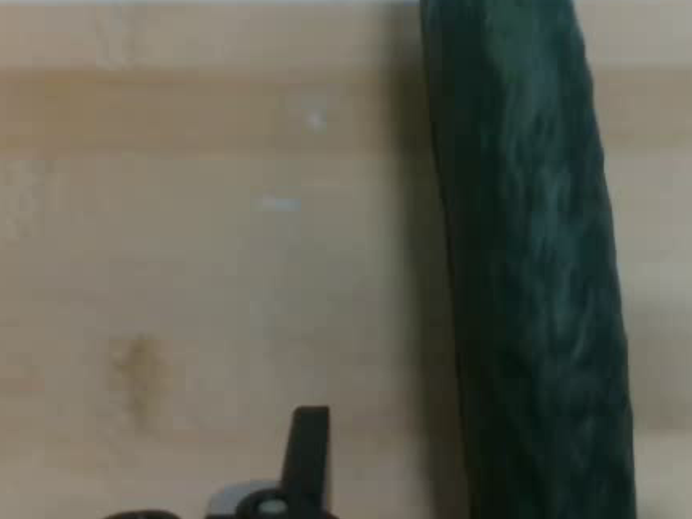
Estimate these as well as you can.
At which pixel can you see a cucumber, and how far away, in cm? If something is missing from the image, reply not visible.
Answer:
(529, 277), 19.4 cm
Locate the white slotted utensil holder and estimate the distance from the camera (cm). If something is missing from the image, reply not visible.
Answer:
not visible
